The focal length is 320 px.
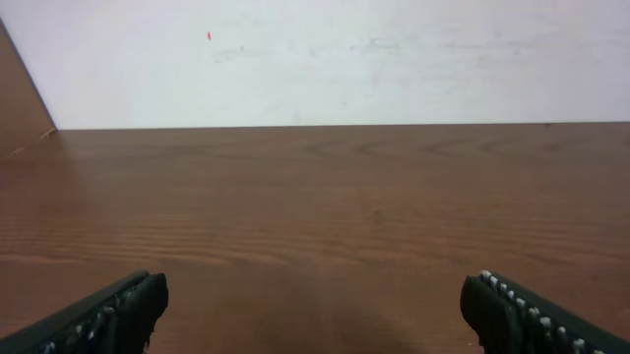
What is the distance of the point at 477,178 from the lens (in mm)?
447

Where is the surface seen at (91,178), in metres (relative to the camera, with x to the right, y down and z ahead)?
(-0.345, 0.002, 0.483)

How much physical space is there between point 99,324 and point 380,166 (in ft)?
1.45

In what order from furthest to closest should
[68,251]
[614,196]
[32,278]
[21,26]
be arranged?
1. [21,26]
2. [614,196]
3. [68,251]
4. [32,278]

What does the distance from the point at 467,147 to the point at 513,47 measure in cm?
18.9

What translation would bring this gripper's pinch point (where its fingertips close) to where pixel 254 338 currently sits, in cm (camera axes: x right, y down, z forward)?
(-5.1, 9.9, 16.5)

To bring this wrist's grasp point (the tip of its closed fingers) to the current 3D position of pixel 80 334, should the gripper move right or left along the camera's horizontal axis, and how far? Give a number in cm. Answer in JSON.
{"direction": "left", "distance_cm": 4.7}

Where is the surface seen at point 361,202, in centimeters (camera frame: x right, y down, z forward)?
(5.7, 3.2, 41.2)

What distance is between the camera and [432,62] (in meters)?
0.55

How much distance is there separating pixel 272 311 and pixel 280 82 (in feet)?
1.38

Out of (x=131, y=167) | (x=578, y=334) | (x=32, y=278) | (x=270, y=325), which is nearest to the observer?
(x=578, y=334)

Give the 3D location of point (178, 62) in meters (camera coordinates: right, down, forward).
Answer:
(-0.249, -0.207, 0.571)

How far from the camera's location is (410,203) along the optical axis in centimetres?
40.6

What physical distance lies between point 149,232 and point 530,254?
420 millimetres

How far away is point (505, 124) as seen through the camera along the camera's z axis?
597 mm

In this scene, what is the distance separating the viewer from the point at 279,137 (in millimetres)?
585

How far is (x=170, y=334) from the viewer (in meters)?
0.27

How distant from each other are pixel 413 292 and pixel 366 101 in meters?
0.39

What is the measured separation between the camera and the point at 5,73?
555mm

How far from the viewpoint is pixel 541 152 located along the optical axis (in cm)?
50.4

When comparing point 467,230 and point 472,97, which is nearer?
point 467,230

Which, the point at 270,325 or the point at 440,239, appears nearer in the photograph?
the point at 270,325

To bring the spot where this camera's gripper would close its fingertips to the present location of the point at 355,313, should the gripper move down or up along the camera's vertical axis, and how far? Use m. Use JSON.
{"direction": "down", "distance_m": 0.085}

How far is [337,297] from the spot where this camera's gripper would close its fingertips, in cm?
21.1

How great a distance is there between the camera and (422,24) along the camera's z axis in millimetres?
524

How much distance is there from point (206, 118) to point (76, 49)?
9.86 inches

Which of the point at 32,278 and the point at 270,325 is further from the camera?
the point at 32,278
